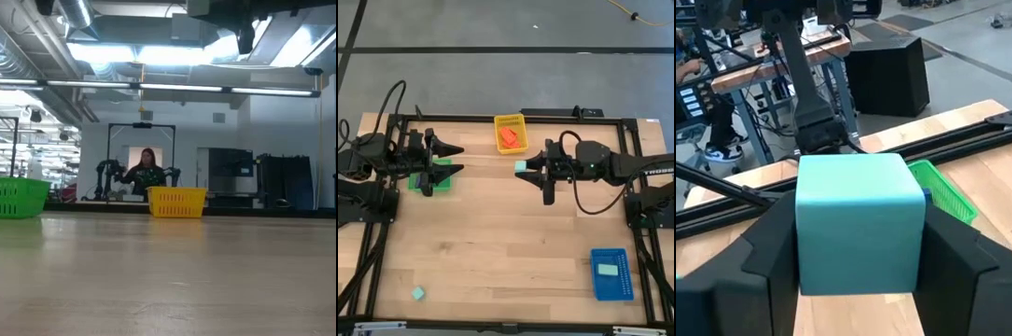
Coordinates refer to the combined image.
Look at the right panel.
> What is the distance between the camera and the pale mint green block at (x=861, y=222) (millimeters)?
79 mm
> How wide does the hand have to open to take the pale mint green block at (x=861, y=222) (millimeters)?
31 mm
